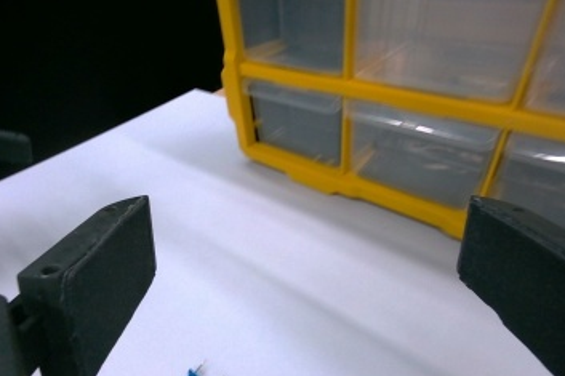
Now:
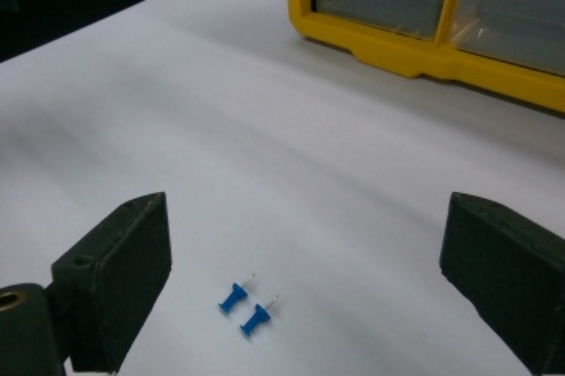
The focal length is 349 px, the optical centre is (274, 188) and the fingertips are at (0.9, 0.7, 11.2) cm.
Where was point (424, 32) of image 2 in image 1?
[335, 162]
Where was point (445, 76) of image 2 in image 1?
[352, 194]
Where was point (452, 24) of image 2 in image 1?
[352, 159]
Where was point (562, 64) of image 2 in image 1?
[423, 191]
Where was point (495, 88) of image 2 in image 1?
[386, 204]
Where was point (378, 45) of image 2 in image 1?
[304, 171]
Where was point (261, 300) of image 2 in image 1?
out of view
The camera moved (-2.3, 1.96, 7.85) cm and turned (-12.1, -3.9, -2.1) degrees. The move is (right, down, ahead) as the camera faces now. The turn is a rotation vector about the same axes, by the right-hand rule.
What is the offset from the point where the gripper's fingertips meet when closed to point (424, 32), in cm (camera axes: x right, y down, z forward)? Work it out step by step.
In image 1: (335, 162)
Lens distortion: small
Without the rotation = (335, 162) rotated by (12.1, 3.9, 2.1) degrees = (365, 87)
Disparity in x = 365 − 424 = -59 px
Pixels from centre = 365 − 274 = 91 px
Depth = (focal length × move right − pixels from centre × move ahead) ÷ disparity = (349 × (-2.3) − 91 × 7.85) ÷ (-59) = (-802.7 − 714.35) ÷ (-59) = -1517.05 ÷ (-59) = 25.7 cm
Right of the camera = (x − centre x) × depth ÷ focal length = (424 − 274) × 25.7 ÷ 349 = 11.0 cm
Down from the camera = (y − centre y) × depth ÷ focal length = (32 − 188) × 25.7 ÷ 349 = -11.5 cm
From the fingertips = (right, down, depth) − fingertips = (11.0, -11.5, 25.7) − (0.9, 0.7, 11.2) = (10.1, -12.2, 14.5) cm
Between the fingers? no
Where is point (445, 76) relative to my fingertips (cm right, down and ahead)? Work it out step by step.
In image 1: (352, 194)
Lens distortion: small
Without the rotation = (352, 194) rotated by (12.1, 3.9, 2.1) degrees = (380, 122)
Disparity in x = 380 − 445 = -65 px
Pixels from centre = 380 − 274 = 106 px
Depth = (focal length × move right − pixels from centre × move ahead) ÷ disparity = (349 × (-2.3) − 106 × 7.85) ÷ (-65) = (-802.7 − 832.1) ÷ (-65) = -1634.8 ÷ (-65) = 25.2 cm
Right of the camera ≈ 12.5 cm
Down from the camera ≈ -8.2 cm
From the fingertips = (right, down, depth) − fingertips = (12.5, -8.2, 25.2) − (0.9, 0.7, 11.2) = (11.6, -8.9, 14.0) cm
Between the fingers? no
